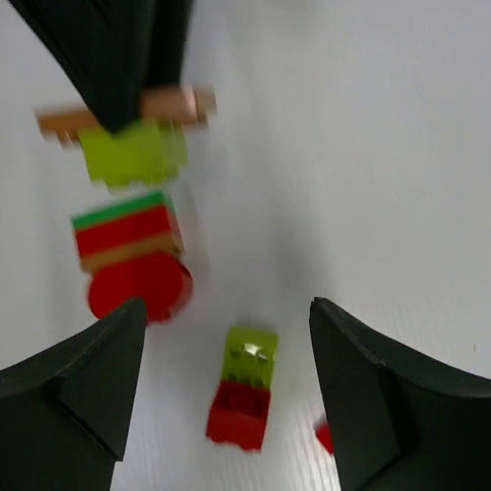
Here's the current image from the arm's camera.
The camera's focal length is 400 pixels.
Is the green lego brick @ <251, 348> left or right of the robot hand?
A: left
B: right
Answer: B
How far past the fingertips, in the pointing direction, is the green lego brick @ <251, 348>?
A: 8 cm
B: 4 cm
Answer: B
